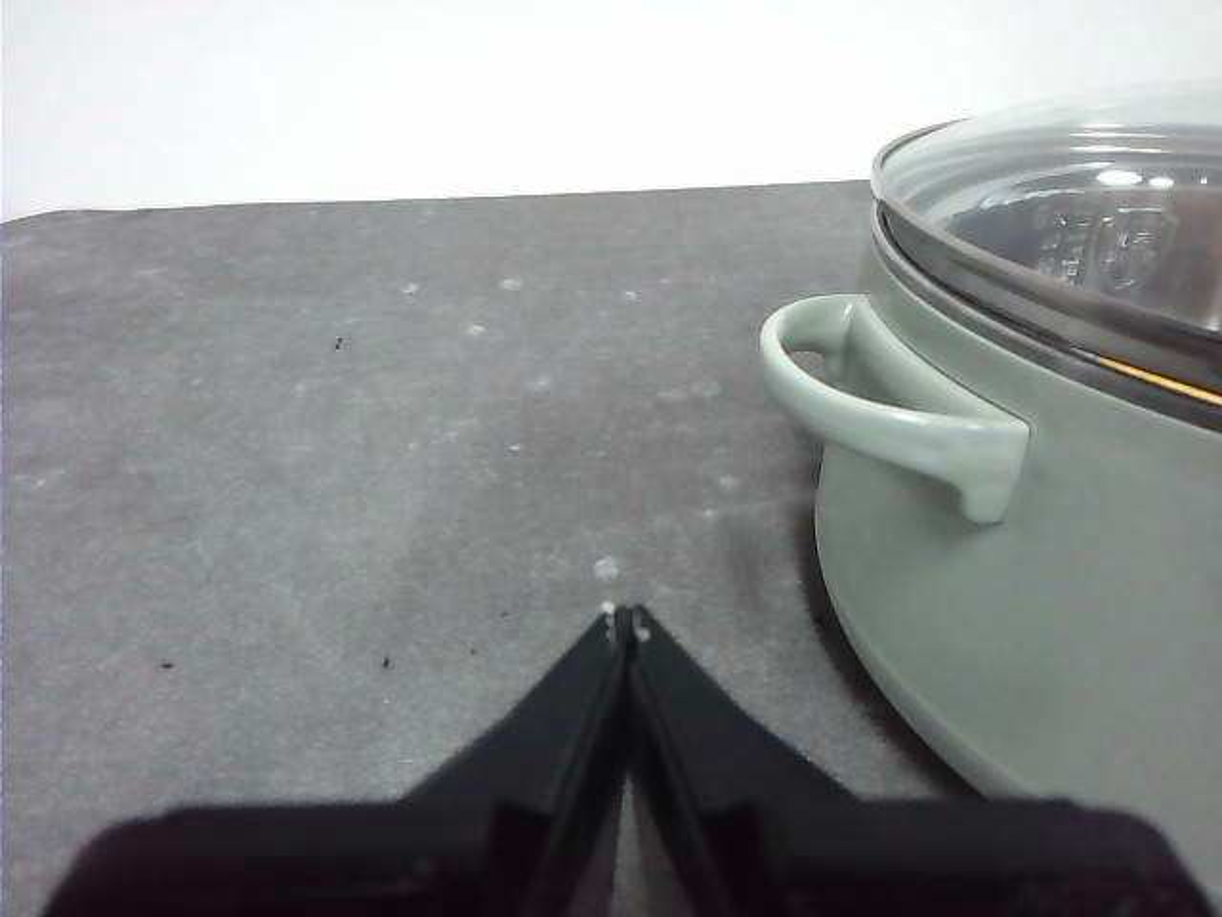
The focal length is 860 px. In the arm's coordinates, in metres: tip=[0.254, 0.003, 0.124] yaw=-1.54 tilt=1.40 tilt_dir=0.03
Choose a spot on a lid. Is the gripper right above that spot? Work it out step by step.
Lid: pixel (1072, 211)
Where the gripper would land: below the picture
Gap right in the picture ≈ 0.156 m
Gap up in the picture ≈ 0.205 m
Picture right, in the arm's axes = (cos(yaw), sin(yaw)) = (cos(-1.54), sin(-1.54)) = (0.031, -1.000)
Picture up, in the arm's axes = (-sin(yaw), cos(yaw)) = (1.000, 0.031)
Move = gap right × picture right + gap up × picture up = 0.156 × (0.031, -1.000) + 0.205 × (1.000, 0.031) = (0.210, -0.150) m
New position = tip + move = (0.254, 0.003) + (0.210, -0.150) = (0.464, -0.147) m
Distance to move = √(0.210² + (-0.150)²) = 0.258 m
Lined up (within 0.02 m)? 0.258 ≥ 0.02, so no
